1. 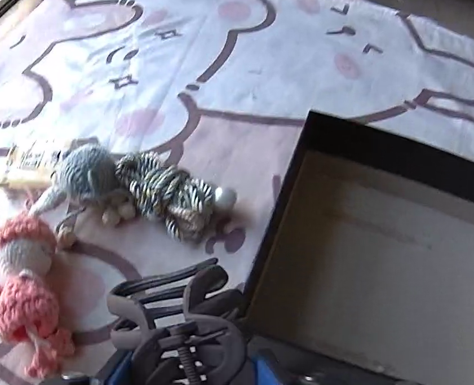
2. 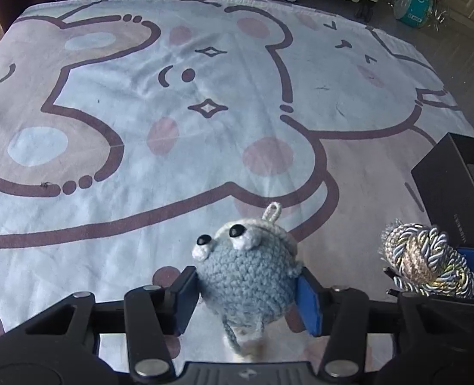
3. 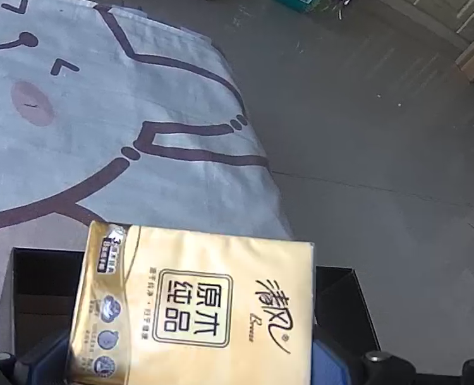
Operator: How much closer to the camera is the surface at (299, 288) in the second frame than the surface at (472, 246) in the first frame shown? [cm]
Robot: 18.7
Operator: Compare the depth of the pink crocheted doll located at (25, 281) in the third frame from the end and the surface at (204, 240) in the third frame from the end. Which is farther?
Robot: surface at (204, 240) in the third frame from the end
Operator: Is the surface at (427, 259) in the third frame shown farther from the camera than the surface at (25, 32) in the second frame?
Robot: yes
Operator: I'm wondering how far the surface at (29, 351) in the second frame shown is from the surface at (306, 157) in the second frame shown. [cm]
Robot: 26.8
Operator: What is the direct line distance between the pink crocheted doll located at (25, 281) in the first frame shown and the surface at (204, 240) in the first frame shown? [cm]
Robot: 14.1
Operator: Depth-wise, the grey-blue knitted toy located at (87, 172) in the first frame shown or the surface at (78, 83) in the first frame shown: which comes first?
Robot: grey-blue knitted toy located at (87, 172) in the first frame shown
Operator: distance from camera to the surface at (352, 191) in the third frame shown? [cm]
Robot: 78.5
